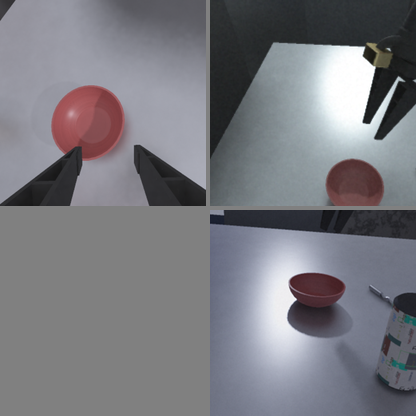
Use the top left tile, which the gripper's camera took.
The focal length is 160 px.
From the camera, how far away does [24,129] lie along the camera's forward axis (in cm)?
31.1

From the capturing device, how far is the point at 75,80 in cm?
32.0

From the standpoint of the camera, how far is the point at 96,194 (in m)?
0.247

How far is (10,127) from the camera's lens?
0.320 metres

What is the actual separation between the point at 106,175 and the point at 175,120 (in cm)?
13.9

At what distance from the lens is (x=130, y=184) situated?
240 mm

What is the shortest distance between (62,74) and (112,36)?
12.8 centimetres

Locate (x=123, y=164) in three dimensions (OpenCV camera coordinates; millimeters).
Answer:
(32, 96, 251)

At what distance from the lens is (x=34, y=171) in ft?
0.922

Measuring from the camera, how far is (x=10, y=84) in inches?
13.94

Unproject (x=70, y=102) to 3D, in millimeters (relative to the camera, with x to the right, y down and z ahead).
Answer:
(-55, -1, 280)

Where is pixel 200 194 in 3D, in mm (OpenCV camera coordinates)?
(40, 38, 65)

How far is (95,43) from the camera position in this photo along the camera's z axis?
1.105 ft

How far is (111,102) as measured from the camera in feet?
0.874
